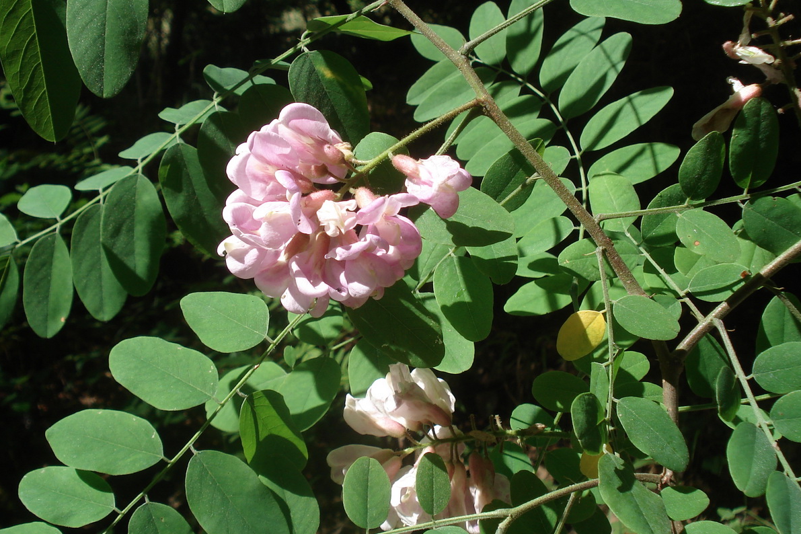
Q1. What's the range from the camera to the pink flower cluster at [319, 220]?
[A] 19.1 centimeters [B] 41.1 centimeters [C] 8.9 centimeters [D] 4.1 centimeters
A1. [A] 19.1 centimeters

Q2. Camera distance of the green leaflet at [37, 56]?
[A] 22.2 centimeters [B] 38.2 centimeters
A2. [A] 22.2 centimeters

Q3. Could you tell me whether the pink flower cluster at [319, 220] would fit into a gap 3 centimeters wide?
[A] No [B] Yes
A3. [A] No

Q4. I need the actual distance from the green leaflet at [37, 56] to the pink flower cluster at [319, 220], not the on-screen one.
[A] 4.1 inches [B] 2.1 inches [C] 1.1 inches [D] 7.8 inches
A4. [A] 4.1 inches

